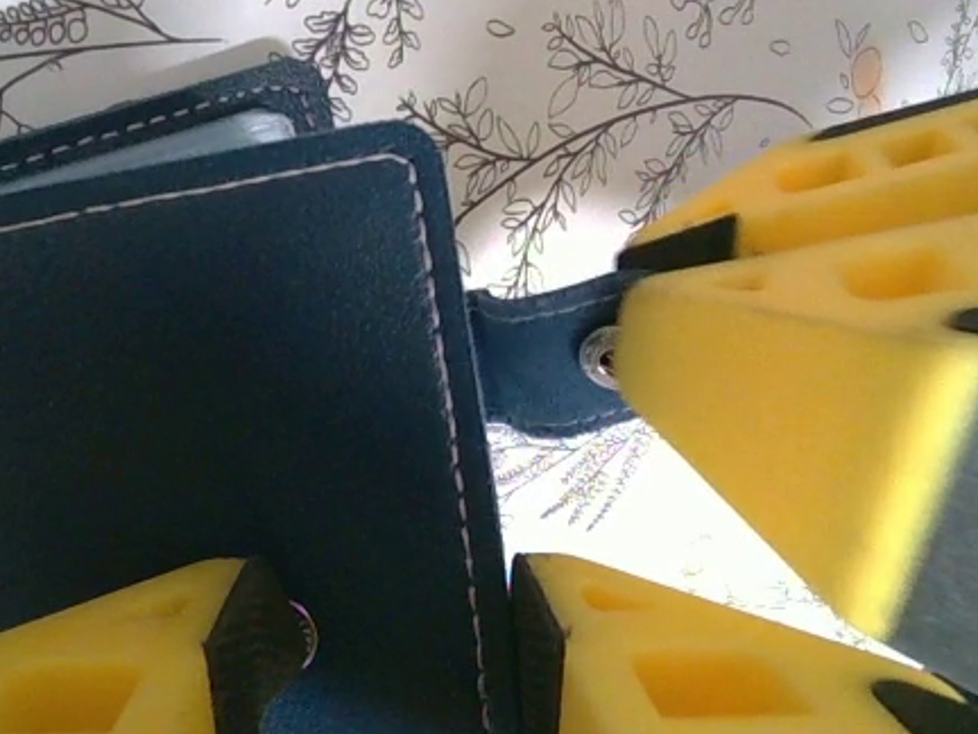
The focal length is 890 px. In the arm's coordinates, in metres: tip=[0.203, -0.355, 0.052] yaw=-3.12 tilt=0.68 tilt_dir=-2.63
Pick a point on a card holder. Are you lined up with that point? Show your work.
Card holder: pixel (89, 429)
Spot straight below the gripper: (384, 593)
Error right in the picture ≈ -0.026 m
Error up in the picture ≈ 0.020 m
Picture right, in the arm's axes = (cos(yaw), sin(yaw)) = (cos(-3.12), sin(-3.12)) = (-1.000, -0.022)
Picture up, in the arm's axes = (-sin(yaw), cos(yaw)) = (0.022, -1.000)
Move = error right * picture right + error up * picture up = -0.026 * (-1.000, -0.022) + 0.020 * (0.022, -1.000) = (0.026, -0.019) m
Target = tip + move = (0.203, -0.355) + (0.026, -0.019) = (0.229, -0.374) m
Length of the move = sqrt(0.026^2 + (-0.019)^2) = 0.032 m
Lined up (within 0.02 m)? 0.032 >= 0.02, so no
